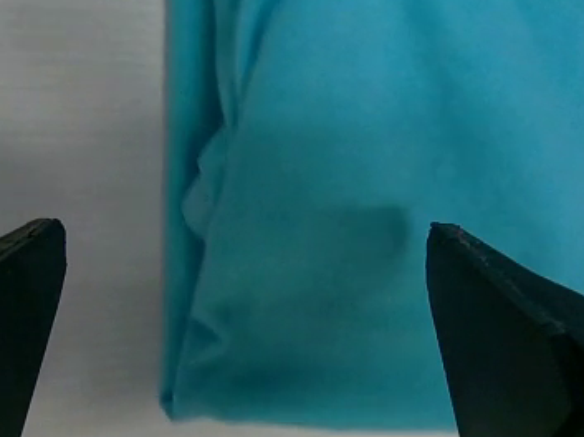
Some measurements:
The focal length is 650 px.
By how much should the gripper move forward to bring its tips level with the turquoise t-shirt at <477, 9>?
Estimated 5.9 cm.
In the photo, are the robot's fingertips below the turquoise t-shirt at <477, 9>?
Yes.
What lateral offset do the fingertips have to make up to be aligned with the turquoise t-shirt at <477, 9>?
6.1 cm right, roughly.
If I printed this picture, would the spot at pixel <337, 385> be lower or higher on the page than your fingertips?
The spot at pixel <337, 385> is lower in the picture.
